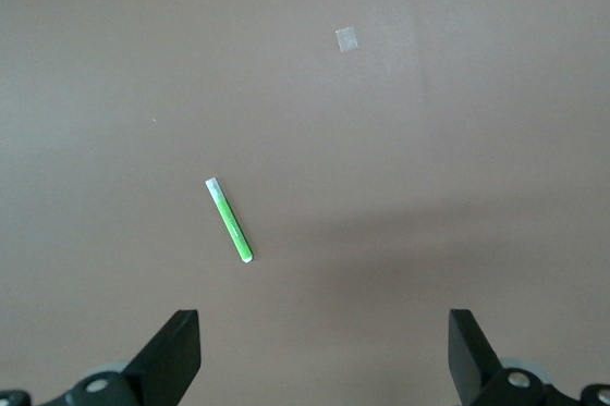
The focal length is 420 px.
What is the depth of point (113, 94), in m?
0.615
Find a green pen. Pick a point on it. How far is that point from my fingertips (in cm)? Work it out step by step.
Where the fingertips would meet: pixel (325, 318), depth ≈ 16.4 cm
Green pen: pixel (214, 187), depth ≈ 61.0 cm
Ahead = object depth - fingertip depth = 61.0 - 16.4 = 44.6 cm
Right of the fingertips ≈ -18.9 cm
Down from the fingertips ≈ -2.1 cm
Total distance = sqrt(ahead^2 + right^2 + down^2) = sqrt(44.6^2 + (-18.9)^2 + (-2.1)^2) = 48.5 cm
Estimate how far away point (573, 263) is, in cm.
56.7
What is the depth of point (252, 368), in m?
0.641
